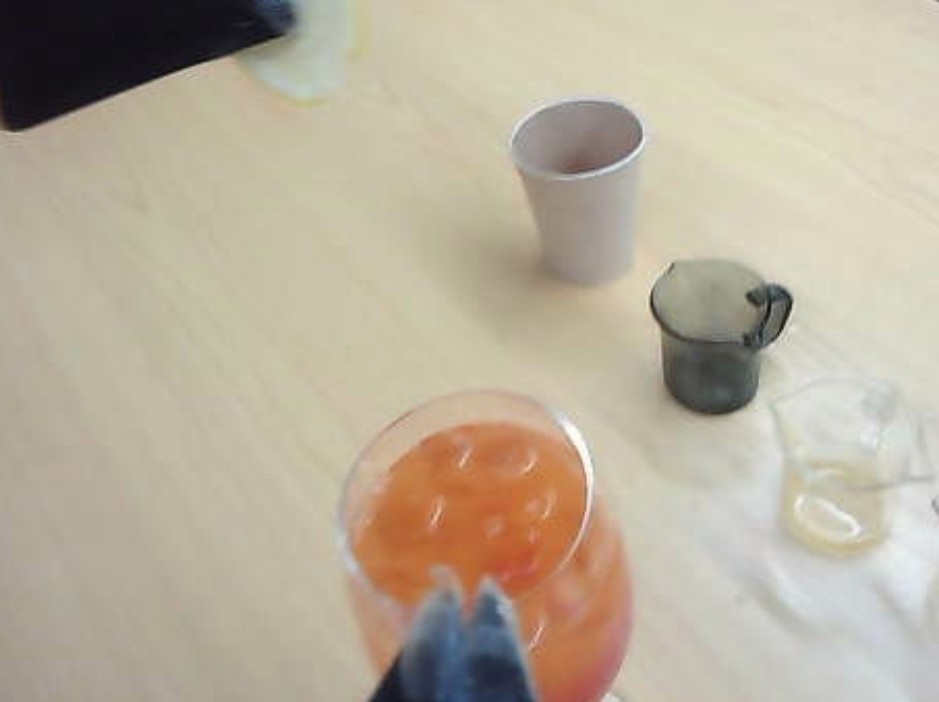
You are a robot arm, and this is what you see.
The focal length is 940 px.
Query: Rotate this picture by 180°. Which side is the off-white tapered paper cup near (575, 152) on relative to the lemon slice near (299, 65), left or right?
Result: left
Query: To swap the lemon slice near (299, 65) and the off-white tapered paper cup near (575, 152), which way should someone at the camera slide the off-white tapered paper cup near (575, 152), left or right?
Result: left
